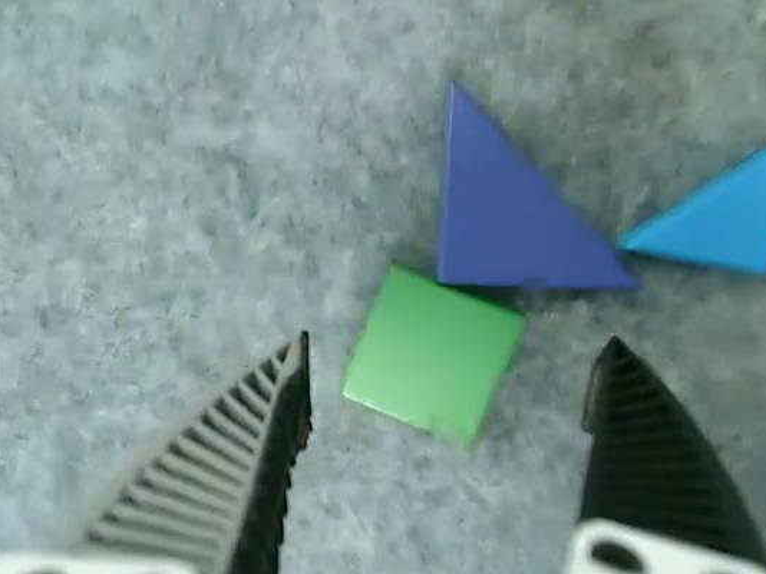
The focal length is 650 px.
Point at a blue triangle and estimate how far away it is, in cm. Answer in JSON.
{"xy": [730, 214], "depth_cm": 14.9}
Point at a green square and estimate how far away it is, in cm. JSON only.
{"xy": [433, 352], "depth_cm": 15.7}
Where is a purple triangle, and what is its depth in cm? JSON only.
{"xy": [508, 214], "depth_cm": 15.3}
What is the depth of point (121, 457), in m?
0.174
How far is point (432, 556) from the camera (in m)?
0.174
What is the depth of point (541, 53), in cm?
15.7
